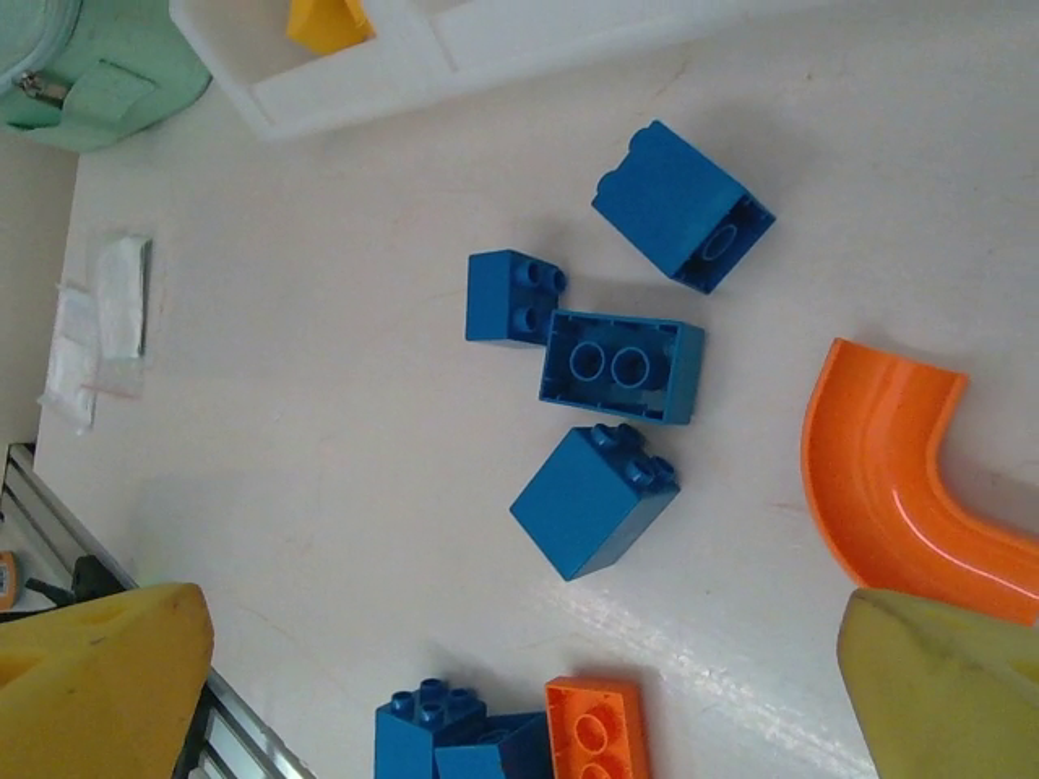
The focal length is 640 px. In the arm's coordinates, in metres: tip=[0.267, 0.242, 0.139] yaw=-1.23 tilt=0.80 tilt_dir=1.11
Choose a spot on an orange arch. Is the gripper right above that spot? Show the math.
Orange arch: at (887, 471)
Where the gripper would land: (764, 524)
Offset right in the image ≈ 0.036 m
Offset up in the image ≈ 0.018 m
Image right, in the arm's axes = (cos(yaw), sin(yaw)) = (cos(-1.23), sin(-1.23)) = (0.334, -0.942)
Image up, in the arm's axes = (-sin(yaw), cos(yaw)) = (0.942, 0.334)
Move = offset right × image right + offset up × image up = 0.036 × (0.334, -0.942) + 0.018 × (0.942, 0.334) = (0.029, -0.028) m
Target = tip + move = (0.267, 0.242) + (0.029, -0.028) = (0.296, 0.214) m
Distance to move = √(0.029² + (-0.028)²) = 0.040 m
Lined up (within 0.02 m)? 0.040 ≥ 0.02, so no
